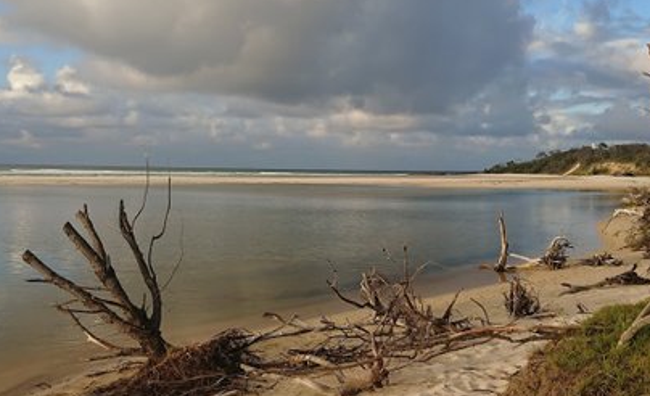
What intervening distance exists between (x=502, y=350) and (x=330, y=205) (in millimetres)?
32600

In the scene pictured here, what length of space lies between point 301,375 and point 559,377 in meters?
3.84

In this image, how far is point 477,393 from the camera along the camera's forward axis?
7.34 metres

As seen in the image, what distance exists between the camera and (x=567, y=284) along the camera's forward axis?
1534cm

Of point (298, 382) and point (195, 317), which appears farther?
point (195, 317)

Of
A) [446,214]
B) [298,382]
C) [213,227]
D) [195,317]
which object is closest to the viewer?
[298,382]

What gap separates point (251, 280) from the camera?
56.1 ft

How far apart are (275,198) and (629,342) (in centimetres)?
4135

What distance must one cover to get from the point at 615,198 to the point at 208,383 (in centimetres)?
4353

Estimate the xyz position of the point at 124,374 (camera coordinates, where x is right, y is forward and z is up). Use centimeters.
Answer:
(-275, 980, -243)

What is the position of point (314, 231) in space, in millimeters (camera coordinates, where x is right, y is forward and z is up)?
(-394, 27462, -1303)

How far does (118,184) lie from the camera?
6237cm

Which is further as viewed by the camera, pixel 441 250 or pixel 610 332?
pixel 441 250

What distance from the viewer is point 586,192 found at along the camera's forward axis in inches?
2184

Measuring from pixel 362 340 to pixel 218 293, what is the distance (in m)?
5.67

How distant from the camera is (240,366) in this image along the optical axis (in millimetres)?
9119

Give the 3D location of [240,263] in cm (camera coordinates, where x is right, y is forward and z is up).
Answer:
(-234, 1964, -182)

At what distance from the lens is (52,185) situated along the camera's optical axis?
57743 mm

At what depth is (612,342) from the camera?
245 inches

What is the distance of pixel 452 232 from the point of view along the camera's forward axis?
1087 inches

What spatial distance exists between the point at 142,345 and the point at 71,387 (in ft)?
3.87

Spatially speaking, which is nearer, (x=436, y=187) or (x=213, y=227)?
(x=213, y=227)

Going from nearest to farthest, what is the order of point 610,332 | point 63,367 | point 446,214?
point 610,332, point 63,367, point 446,214
